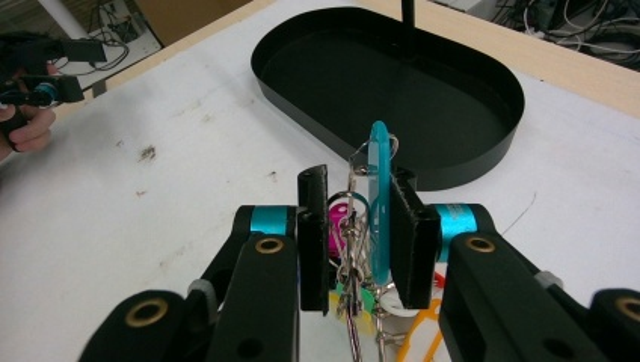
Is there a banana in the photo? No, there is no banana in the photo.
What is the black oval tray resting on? The black oval tray is resting on a white tabletop.
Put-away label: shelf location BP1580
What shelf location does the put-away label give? BP1580
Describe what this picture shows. A black two-fingered gripper holds a bunch of colourful tags on metal rings above a white table, with a dark rounded container beyond it and a hand at the left edge.
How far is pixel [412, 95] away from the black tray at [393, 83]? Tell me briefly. Approximately 28 millimeters.
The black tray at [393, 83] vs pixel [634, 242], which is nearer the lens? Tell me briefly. Pixel [634, 242], it seems.
